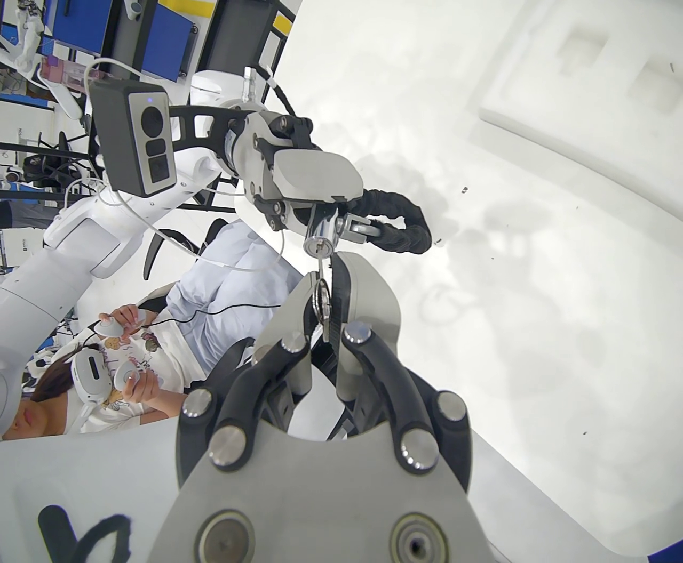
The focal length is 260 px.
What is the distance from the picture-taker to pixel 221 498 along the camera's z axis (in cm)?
4.8

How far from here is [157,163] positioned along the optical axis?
6.77 inches

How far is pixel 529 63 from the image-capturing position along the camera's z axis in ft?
0.924

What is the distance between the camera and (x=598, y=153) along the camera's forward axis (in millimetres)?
259

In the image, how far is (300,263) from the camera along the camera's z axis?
0.555 m

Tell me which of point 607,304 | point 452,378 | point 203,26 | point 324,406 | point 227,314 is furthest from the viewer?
point 203,26

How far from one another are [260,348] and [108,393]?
837 mm

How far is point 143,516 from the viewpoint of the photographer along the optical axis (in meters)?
0.230

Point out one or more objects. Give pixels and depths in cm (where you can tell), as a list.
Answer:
- small ring (322, 304)
- keyhole (319, 248): 15.4 cm

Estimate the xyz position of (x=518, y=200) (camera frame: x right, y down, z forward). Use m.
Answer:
(0.248, -0.092, 0.334)

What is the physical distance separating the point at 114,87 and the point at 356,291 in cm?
17.7

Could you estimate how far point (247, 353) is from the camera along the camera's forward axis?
2.521ft

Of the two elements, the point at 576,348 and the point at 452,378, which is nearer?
the point at 576,348

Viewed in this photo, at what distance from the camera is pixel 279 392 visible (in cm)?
7.5

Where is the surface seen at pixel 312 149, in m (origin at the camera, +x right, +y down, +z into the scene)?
(-0.017, -0.087, 0.185)

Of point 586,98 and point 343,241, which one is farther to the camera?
point 343,241

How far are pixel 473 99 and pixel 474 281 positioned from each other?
0.261m

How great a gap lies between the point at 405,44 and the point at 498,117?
0.684 feet
